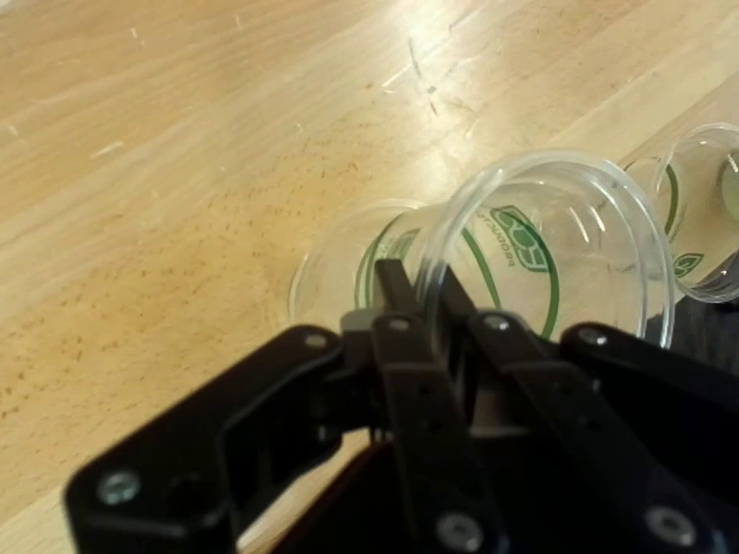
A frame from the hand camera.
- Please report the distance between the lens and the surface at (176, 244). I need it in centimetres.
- The surface at (176, 244) sits about 30.6 centimeters away.
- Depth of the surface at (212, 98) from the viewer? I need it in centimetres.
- It's about 31.0 centimeters away.
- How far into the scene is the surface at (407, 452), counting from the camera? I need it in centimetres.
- Somewhere near 8.1 centimeters.
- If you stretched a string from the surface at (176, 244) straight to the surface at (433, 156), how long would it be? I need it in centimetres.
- It's about 17.1 centimeters.
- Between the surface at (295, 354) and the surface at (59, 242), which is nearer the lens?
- The nearer one is the surface at (295, 354).
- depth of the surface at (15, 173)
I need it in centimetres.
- The surface at (15, 173) sits about 27.3 centimeters away.
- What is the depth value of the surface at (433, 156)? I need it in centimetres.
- 36.7 centimeters, roughly.
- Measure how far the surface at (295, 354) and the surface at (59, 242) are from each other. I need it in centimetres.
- Straight line: 22.5 centimeters.
